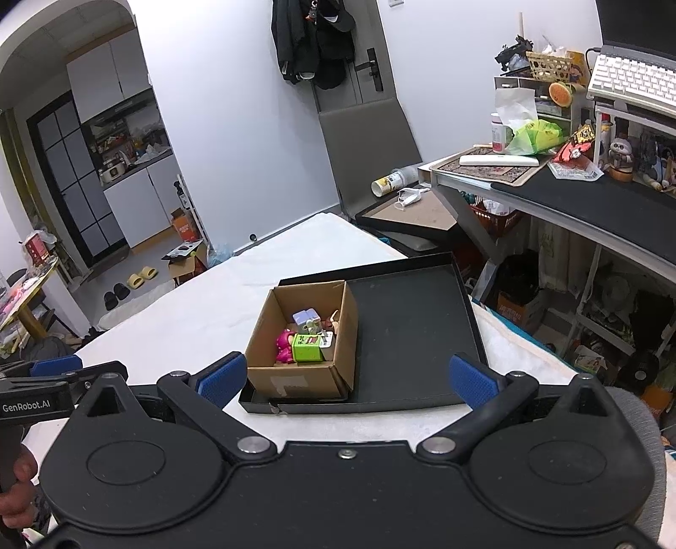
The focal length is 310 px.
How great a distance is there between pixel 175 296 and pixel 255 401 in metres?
0.533

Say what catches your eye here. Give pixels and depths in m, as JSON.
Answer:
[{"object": "small open cardboard box", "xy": [291, 380], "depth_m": 0.432}, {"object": "green cube", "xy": [307, 347], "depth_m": 0.507}, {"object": "shallow black tray", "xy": [405, 321], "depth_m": 0.573}, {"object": "lilac cube", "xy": [306, 317], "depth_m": 0.564}, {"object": "cluttered desk", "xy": [571, 185], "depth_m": 0.420}]

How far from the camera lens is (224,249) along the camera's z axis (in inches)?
66.20

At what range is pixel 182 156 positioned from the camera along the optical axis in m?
1.452

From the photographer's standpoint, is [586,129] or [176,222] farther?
[176,222]

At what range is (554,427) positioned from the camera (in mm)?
54

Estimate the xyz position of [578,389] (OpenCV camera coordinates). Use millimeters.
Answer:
(68, 32, 70)

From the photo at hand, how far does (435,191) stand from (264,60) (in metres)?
1.472

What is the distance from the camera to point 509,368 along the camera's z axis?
0.432 metres

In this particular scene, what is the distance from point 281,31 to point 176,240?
1895mm

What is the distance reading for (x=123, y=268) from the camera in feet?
7.466

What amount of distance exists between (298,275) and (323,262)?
2.84 inches

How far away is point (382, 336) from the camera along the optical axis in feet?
1.825

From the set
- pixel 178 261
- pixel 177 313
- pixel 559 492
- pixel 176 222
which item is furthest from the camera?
pixel 176 222

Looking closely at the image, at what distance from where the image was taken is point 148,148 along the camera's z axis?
224.9 centimetres

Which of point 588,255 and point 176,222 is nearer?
point 588,255

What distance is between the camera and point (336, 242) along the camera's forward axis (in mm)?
870

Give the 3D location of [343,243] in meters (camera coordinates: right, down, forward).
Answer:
(-0.011, -0.099, 0.861)
